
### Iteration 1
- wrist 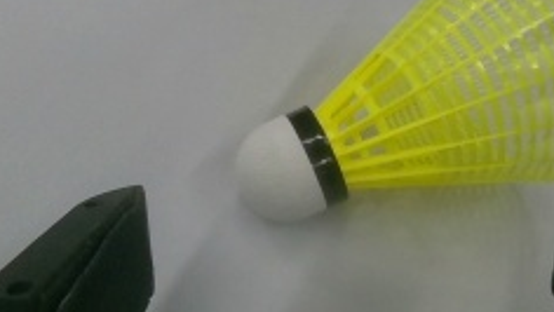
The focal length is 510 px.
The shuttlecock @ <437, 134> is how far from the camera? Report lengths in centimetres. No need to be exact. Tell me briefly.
It's about 12 centimeters away.

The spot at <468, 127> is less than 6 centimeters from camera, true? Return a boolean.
False


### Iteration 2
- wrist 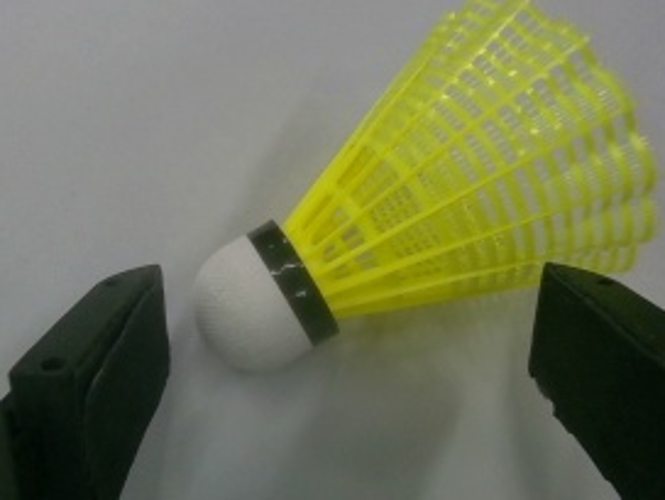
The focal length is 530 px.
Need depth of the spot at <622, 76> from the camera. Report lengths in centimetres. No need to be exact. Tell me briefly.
I'd say 20 centimeters.

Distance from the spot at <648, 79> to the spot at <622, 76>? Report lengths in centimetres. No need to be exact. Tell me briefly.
approx 1 centimeter

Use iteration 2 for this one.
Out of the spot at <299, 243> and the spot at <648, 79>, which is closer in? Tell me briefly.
The nearer one is the spot at <299, 243>.

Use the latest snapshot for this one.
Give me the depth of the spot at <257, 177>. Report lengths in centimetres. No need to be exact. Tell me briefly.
Approximately 14 centimeters.


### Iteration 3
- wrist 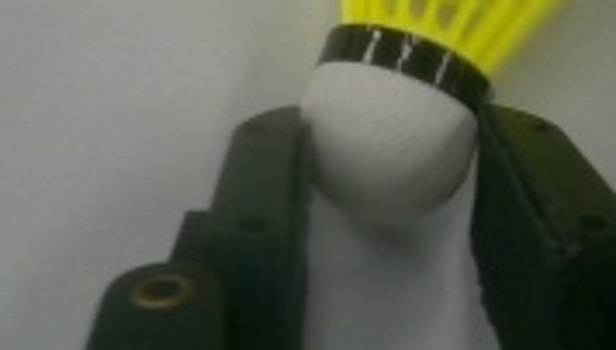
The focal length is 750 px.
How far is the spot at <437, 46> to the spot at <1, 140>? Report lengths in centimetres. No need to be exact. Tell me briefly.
Best guess: 7 centimeters.

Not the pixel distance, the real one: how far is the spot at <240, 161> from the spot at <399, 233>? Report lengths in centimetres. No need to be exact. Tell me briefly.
Around 4 centimeters.

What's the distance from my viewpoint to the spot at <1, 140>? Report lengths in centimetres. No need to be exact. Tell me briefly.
About 12 centimeters from the camera.

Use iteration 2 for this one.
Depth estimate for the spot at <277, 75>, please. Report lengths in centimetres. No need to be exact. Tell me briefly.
Approximately 17 centimeters.

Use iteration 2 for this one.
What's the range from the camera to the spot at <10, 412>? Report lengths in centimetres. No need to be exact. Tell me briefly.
Roughly 6 centimeters.


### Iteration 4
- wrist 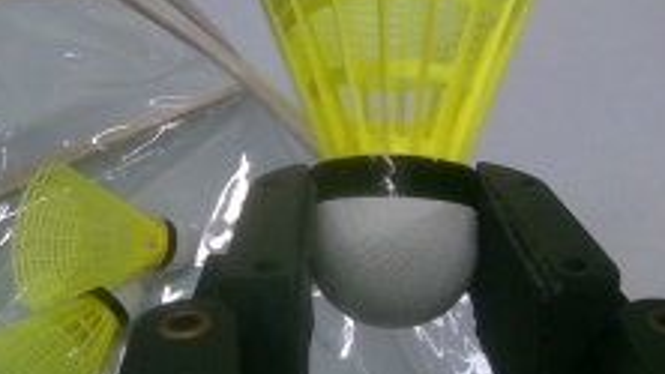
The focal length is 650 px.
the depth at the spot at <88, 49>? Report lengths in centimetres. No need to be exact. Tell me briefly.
Estimated at 38 centimeters.

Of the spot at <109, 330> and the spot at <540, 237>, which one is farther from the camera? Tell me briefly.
the spot at <109, 330>

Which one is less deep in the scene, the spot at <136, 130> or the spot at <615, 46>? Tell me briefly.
The nearer one is the spot at <136, 130>.

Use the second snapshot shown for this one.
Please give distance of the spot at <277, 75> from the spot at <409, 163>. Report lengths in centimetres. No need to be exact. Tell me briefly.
Somewhere around 9 centimeters.

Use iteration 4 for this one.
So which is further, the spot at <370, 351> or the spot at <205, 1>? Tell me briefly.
The spot at <205, 1>, I'd say.

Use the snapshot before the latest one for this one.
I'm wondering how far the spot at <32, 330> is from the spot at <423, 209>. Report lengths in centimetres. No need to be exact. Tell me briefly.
approx 6 centimeters

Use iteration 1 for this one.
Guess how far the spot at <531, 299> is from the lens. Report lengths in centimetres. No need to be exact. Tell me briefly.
The camera is 13 centimeters from the spot at <531, 299>.

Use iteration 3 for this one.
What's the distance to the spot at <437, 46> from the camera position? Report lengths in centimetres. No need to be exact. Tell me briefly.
Close to 9 centimeters.

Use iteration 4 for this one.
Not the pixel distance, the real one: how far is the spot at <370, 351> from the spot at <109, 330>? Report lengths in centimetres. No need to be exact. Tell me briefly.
The distance is about 13 centimeters.

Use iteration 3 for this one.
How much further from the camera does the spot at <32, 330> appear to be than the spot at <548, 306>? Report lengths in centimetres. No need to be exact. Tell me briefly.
The spot at <32, 330> is 3 centimeters farther back.

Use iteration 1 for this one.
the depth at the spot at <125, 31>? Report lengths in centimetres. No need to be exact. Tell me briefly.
17 centimeters from the camera.

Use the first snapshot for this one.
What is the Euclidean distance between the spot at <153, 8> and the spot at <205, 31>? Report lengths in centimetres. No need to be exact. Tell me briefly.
It's about 2 centimeters.

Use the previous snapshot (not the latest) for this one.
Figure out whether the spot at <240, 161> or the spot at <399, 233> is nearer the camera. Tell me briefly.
The spot at <240, 161> is nearer.

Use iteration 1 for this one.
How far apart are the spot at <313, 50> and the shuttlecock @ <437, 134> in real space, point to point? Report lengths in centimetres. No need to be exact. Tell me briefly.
roughly 7 centimeters

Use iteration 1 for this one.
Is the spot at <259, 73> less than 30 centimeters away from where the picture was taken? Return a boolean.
True

